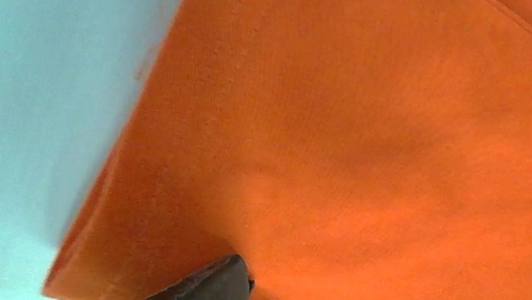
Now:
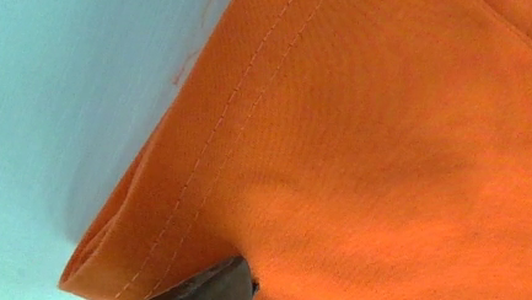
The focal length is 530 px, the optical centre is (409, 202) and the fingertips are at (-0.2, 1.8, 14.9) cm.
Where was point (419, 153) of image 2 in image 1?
[398, 129]
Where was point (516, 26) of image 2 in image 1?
out of view
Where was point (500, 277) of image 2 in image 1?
[490, 247]
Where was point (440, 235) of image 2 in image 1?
[426, 210]
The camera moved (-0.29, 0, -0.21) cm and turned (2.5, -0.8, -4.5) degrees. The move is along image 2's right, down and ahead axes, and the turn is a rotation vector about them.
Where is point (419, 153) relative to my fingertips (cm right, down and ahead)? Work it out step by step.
In image 1: (398, 129)
Lens distortion: small
With the camera's turn undone = (398, 129) rotated by (-2.5, 0.8, 4.5) degrees = (410, 152)
Parallax in x = 410 - 419 = -9 px, too small to triangulate
Estimated depth ≈ 16.0 cm
Right of the camera = (x - centre x) * depth / focal length = (419 - 409) * 16.0 / 530 = 0.3 cm
Down from the camera = (y - centre y) * depth / focal length = (153 - 202) * 16.0 / 530 = -1.5 cm
Offset = (right, down, depth) - fingertips = (0.3, -1.5, 16.0) - (-0.2, 1.8, 14.9) = (0.5, -3.3, 1.1) cm
Between the fingers? no
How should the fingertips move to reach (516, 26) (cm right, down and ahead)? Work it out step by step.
In image 1: out of view, so can't triangulate
Estimated depth ≈ 16.0 cm
Right of the camera = (x - centre x) * depth / focal length = (516 - 409) * 16.0 / 530 = 3.2 cm
Down from the camera = (y - centre y) * depth / focal length = (26 - 202) * 16.0 / 530 = -5.3 cm
Offset = (right, down, depth) - fingertips = (3.2, -5.3, 16.0) - (-0.2, 1.8, 14.9) = (3.4, -7.1, 1.1) cm
Between the fingers? no
